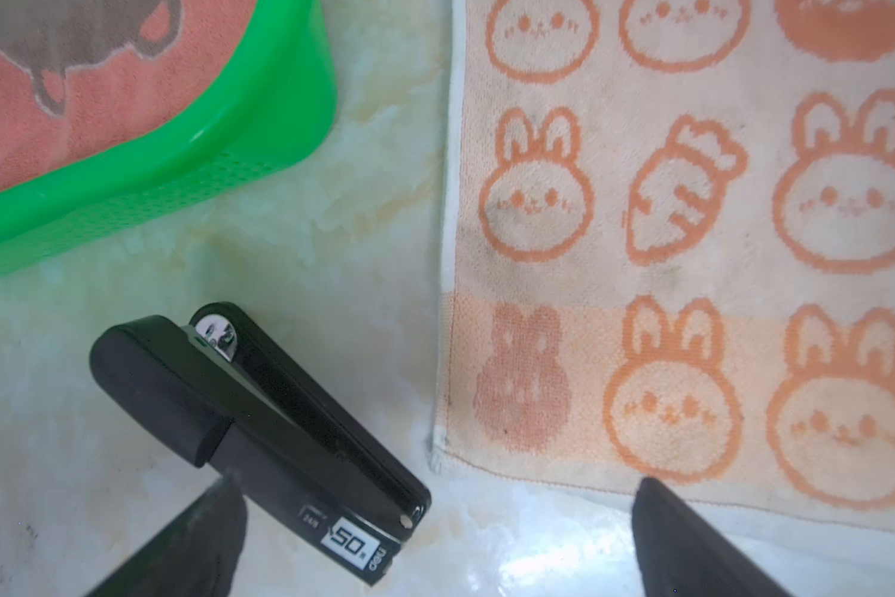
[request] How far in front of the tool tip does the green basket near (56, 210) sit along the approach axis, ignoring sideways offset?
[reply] Approx. 2.5 inches
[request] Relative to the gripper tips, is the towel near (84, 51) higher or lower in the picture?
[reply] Higher
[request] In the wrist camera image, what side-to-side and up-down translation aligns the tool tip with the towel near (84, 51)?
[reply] 7.6 inches to the left, 3.6 inches up
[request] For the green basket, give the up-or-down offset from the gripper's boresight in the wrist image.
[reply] 1.8 inches up
